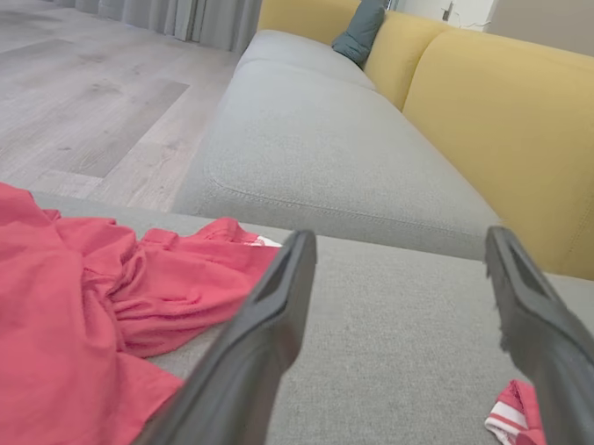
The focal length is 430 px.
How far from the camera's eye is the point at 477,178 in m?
0.943

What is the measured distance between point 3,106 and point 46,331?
155.9 centimetres

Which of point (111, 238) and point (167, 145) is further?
point (167, 145)

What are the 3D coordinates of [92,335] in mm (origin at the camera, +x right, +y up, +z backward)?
(-104, -59, -254)

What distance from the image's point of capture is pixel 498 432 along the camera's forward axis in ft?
0.870

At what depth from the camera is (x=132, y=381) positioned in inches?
9.94

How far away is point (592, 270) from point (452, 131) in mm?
596

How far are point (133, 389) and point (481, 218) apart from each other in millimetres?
634

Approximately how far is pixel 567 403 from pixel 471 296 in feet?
1.262

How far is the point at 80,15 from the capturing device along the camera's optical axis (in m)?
3.271

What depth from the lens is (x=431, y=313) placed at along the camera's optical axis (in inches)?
14.65

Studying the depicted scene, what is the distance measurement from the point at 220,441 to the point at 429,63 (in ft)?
5.138

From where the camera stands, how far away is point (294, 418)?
263 millimetres

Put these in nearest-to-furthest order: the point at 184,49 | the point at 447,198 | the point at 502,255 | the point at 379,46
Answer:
the point at 502,255
the point at 447,198
the point at 379,46
the point at 184,49

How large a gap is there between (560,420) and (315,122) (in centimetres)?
87.2

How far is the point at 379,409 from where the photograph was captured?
0.900 feet

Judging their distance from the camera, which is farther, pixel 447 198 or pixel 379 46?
pixel 379 46

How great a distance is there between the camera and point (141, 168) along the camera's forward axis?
4.506 ft

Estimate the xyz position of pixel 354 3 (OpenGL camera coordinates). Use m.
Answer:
(0.343, 1.353, -2.577)

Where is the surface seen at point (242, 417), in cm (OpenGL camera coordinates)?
(-0.8, -2.8, -6.7)

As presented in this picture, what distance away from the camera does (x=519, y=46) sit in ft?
3.157

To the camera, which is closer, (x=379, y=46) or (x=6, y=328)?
(x=6, y=328)

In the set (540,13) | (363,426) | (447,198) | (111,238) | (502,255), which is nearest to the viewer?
(502,255)
